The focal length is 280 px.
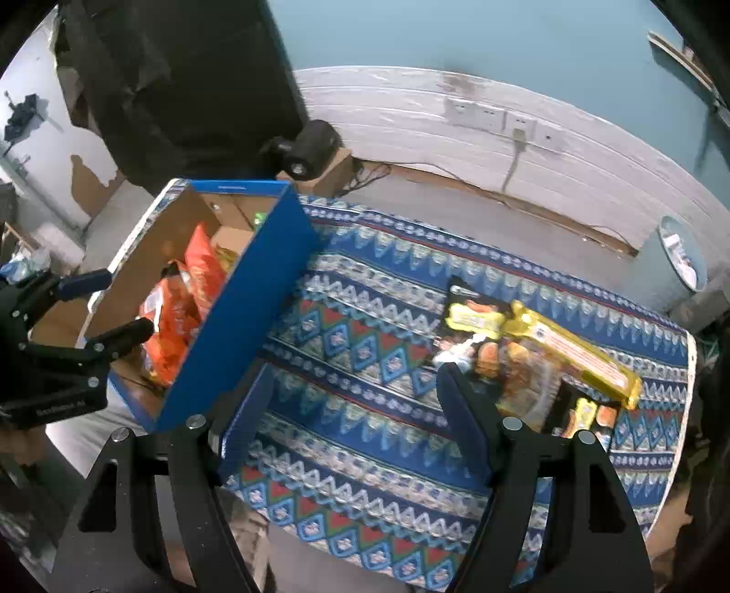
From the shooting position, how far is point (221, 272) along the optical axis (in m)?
0.258

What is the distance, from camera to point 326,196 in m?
0.914

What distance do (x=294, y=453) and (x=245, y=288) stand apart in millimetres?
183

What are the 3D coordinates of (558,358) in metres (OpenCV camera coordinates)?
(0.227, 0.070, 0.245)

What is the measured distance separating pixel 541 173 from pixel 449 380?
84.9 cm

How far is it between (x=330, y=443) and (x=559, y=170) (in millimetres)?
871

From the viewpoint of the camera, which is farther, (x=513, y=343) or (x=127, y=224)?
(x=127, y=224)

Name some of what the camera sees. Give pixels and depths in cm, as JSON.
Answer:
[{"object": "long yellow packet", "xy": [589, 356], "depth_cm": 22.8}, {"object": "black-and-yellow packet", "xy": [475, 315], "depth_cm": 27.8}]

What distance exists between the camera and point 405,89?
0.638 meters

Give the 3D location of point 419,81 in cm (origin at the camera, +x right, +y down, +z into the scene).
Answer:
(18.2, -58.7, 59.6)

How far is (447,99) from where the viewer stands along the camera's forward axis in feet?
1.993

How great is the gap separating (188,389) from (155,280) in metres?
0.243

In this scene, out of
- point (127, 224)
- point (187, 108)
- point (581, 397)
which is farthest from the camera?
point (127, 224)

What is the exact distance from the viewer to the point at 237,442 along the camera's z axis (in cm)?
7.5

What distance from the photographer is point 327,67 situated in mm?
659

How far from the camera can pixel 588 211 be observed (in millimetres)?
629

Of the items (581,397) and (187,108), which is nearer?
(581,397)

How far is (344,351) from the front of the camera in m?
0.310
